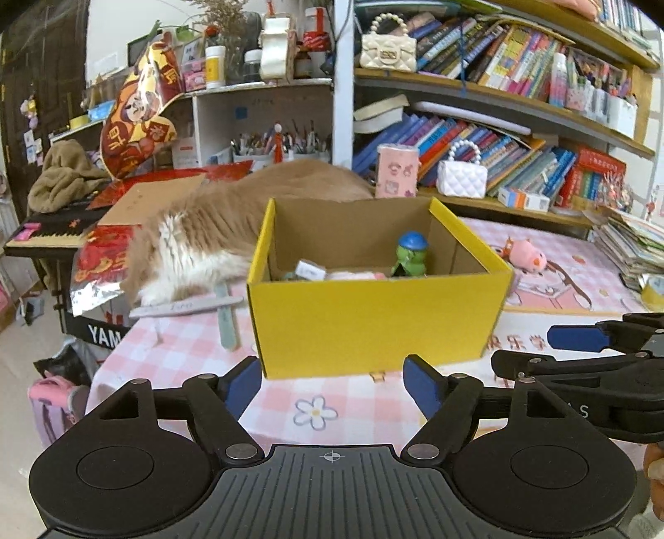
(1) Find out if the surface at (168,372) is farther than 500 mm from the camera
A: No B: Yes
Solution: A
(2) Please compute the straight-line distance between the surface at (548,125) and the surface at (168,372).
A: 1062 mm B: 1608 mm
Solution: A
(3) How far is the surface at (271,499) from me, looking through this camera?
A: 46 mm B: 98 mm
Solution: A
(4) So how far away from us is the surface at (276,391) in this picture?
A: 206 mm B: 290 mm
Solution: B
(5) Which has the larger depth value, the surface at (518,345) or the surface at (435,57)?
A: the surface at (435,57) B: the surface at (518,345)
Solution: A
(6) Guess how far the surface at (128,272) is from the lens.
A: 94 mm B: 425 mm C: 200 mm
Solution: B
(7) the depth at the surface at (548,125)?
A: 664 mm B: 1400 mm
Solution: A
